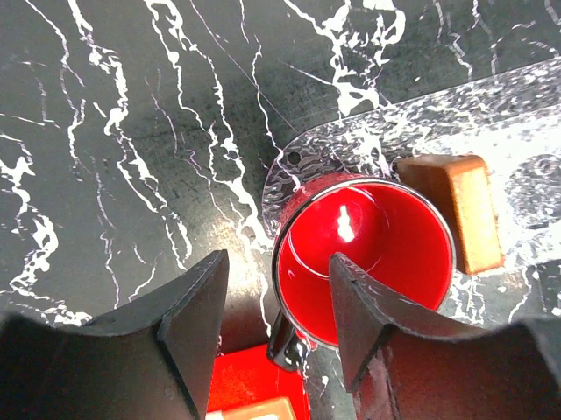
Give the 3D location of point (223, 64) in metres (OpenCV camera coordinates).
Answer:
(-0.040, -0.101, 0.231)

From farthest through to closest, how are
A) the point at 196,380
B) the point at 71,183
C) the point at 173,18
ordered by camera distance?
the point at 71,183
the point at 173,18
the point at 196,380

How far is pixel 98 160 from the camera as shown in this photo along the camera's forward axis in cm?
24.3

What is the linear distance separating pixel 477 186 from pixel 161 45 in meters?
0.21

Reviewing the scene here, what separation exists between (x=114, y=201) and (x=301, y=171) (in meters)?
0.14

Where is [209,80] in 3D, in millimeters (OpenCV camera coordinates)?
(-49, -91, 232)

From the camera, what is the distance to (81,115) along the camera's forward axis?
0.24 meters

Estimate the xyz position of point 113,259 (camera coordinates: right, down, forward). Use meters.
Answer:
(-0.127, 0.035, 0.257)

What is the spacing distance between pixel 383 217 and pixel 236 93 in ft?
0.43

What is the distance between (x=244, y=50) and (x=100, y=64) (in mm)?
99

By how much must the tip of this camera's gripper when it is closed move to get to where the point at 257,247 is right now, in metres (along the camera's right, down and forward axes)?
(-0.016, 0.006, 0.105)

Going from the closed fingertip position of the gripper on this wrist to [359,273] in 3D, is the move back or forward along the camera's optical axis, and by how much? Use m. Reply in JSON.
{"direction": "back", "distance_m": 0.038}

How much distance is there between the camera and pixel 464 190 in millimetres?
164

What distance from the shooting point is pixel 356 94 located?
23.4 cm

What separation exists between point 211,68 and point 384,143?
0.13 metres

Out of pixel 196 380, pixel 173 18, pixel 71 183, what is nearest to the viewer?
pixel 196 380

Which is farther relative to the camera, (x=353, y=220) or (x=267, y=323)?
(x=267, y=323)

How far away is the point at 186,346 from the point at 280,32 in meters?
0.21

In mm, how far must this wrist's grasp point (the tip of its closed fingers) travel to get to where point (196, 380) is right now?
66

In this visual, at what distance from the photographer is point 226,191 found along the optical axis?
0.25 metres

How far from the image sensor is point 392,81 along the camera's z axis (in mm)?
232

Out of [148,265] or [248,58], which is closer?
[248,58]

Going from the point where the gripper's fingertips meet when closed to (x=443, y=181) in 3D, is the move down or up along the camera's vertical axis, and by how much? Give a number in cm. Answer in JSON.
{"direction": "up", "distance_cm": 3.5}

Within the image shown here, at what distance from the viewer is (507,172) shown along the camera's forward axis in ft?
0.57

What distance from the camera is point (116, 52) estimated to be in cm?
22.9

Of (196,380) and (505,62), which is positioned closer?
(196,380)

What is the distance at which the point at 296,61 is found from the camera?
0.755 feet
